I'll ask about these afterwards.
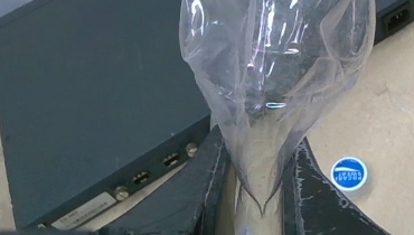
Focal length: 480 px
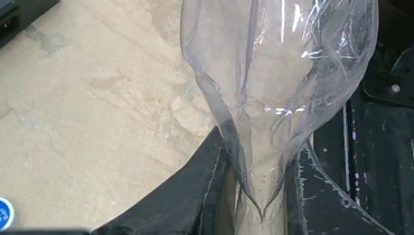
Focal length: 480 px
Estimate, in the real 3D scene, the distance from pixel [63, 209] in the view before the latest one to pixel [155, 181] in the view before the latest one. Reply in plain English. Roughly 7.6 centimetres.
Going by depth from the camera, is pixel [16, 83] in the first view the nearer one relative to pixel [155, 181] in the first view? Nope
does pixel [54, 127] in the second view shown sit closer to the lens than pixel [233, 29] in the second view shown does Nope
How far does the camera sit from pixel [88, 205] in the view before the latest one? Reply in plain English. It's roughly 43.3 centimetres from the lens.
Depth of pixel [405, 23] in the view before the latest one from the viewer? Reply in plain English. Around 43.7 centimetres.
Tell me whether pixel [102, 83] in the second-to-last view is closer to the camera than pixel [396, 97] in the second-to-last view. Nope
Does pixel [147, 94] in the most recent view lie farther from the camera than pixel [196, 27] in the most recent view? Yep
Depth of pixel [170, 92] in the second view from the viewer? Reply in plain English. About 44.7 centimetres from the camera.
